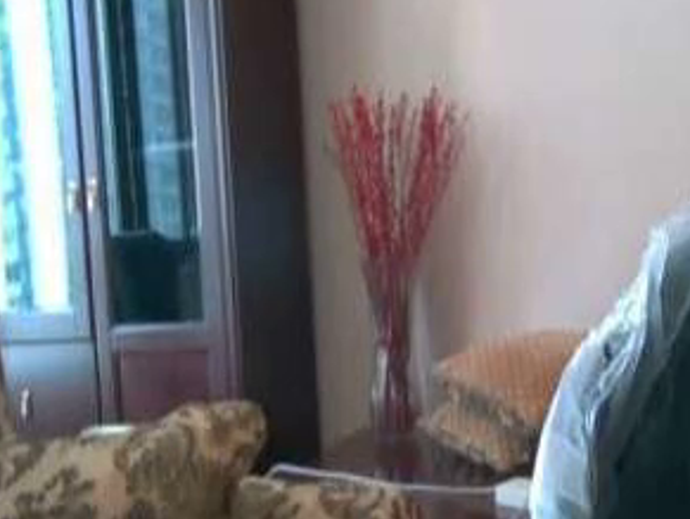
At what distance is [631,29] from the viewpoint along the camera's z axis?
2.06 meters

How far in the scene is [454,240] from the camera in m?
2.30

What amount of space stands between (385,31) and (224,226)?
0.67m

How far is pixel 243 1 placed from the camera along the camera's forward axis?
7.431 feet

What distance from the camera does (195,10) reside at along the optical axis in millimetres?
2185

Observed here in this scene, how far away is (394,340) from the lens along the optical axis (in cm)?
215.3

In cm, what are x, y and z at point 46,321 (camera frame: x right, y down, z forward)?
(-83.3, 13.8, 243.6)

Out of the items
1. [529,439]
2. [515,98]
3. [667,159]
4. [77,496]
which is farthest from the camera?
[515,98]

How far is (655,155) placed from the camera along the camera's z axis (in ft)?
6.66

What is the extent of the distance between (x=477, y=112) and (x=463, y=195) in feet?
0.61

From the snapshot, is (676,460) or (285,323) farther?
(285,323)

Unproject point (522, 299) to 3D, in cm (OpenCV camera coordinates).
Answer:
(51.6, 8.5, 220.4)

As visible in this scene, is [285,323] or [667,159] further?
[285,323]

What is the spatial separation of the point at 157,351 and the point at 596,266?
122.8cm

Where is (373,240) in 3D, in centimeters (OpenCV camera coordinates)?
(8.4, -4.0, 216.6)

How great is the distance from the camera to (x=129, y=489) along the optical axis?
93.7 centimetres

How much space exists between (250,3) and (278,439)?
923 millimetres

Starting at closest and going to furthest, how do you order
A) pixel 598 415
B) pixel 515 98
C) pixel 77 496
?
pixel 598 415
pixel 77 496
pixel 515 98

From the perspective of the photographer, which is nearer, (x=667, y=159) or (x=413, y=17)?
(x=667, y=159)

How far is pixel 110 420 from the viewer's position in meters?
2.30

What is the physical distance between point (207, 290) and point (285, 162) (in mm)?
404

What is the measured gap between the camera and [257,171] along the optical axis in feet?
7.46

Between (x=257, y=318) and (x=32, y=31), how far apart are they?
920mm
